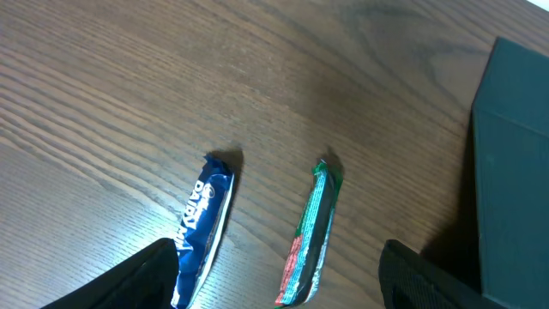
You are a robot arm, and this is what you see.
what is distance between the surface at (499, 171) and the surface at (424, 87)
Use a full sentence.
Taking depth into account, the surface at (499, 171) and the surface at (424, 87) are 10.2 cm apart.
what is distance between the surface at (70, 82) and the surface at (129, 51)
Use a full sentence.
Taking depth into account, the surface at (70, 82) and the surface at (129, 51) are 6.2 cm apart.
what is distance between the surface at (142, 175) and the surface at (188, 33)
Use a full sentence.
Taking depth into account, the surface at (142, 175) and the surface at (188, 33) are 14.2 cm apart.
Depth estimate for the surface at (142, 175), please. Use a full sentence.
Along the camera's viewing axis, the surface at (142, 175) is 26.2 cm out.
